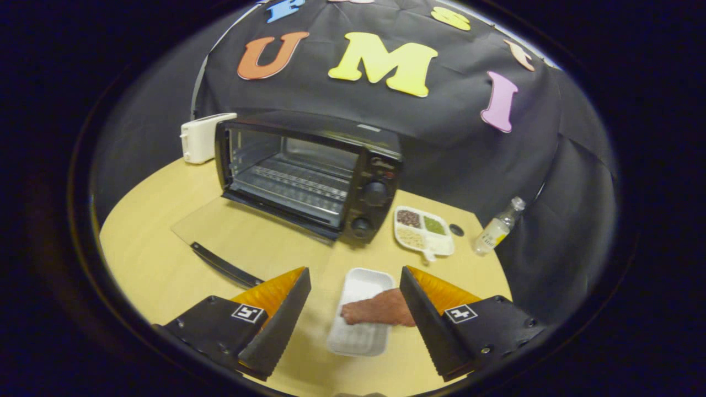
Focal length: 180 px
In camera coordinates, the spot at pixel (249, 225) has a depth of 30.1 centimeters.
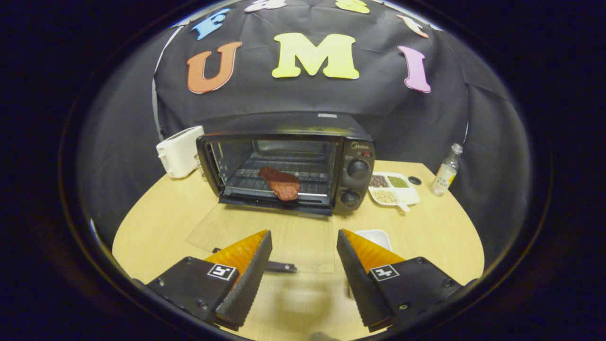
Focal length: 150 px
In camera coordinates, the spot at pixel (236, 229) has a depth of 28.2 centimeters.
